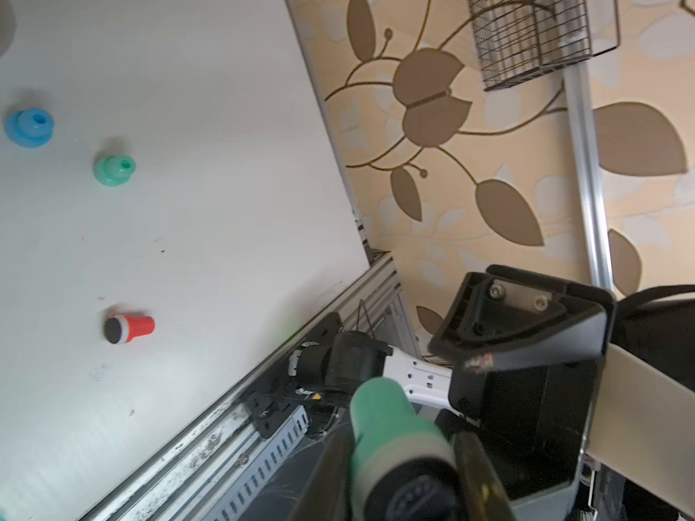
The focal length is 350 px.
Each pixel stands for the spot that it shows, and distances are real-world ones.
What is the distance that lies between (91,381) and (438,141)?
56.2 centimetres

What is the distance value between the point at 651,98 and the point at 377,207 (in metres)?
0.491

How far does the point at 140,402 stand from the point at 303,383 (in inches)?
6.94

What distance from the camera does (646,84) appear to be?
0.407 metres

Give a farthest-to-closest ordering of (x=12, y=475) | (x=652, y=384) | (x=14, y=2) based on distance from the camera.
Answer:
(x=14, y=2)
(x=12, y=475)
(x=652, y=384)

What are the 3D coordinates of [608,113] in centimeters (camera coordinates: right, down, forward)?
(37.4, -19.8, 44.3)

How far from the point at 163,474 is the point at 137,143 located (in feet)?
1.071

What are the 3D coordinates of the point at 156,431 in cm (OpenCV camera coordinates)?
(-19.2, 16.6, 40.2)

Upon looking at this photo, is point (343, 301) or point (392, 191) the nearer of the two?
point (343, 301)

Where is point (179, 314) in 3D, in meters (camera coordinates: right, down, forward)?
(-0.182, 0.056, 0.428)

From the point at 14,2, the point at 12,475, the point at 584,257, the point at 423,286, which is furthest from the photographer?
the point at 423,286

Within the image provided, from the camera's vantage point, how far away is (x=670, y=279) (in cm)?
46.9

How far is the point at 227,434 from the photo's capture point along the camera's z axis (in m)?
0.455

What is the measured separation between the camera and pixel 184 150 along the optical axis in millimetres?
447

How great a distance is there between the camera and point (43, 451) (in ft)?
1.112

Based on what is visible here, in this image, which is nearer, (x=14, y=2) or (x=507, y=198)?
(x=14, y=2)

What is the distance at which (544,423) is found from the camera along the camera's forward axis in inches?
6.19

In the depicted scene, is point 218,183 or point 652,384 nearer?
point 652,384

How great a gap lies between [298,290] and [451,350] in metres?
0.428

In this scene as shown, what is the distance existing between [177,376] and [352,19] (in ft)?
1.950

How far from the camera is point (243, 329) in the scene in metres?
0.485

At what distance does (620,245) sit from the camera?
495 mm

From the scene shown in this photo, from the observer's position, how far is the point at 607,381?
0.484 feet
